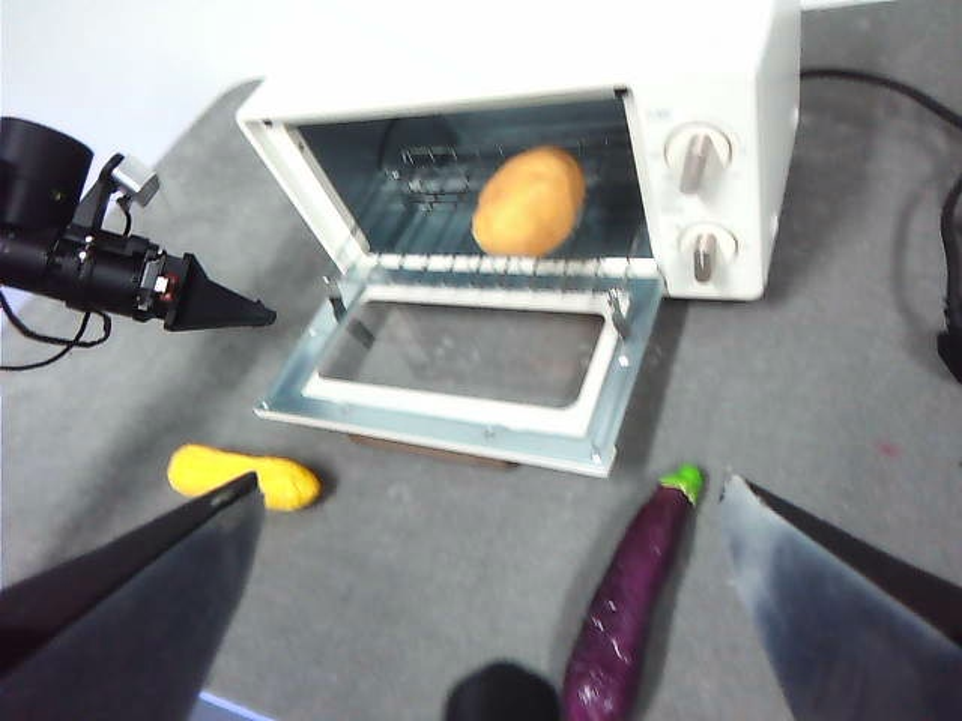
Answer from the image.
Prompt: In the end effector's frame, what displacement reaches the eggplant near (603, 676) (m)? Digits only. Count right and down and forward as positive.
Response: 0.056, 0.201, 0.145

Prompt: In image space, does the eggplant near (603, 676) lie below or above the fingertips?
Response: below

